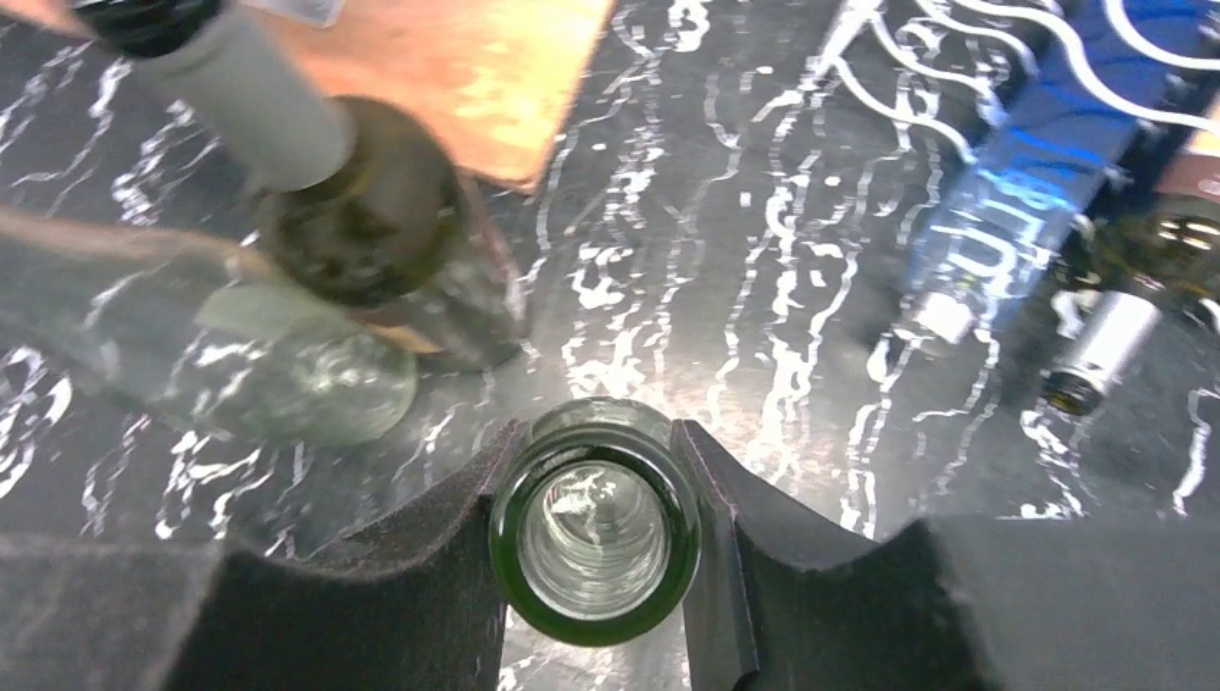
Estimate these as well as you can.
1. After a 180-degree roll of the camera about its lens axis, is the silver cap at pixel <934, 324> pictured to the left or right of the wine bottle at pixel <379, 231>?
Left
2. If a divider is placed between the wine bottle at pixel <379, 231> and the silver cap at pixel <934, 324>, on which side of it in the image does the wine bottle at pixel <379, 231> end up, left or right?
Left
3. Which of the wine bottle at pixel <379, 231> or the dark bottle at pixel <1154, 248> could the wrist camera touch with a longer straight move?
The dark bottle
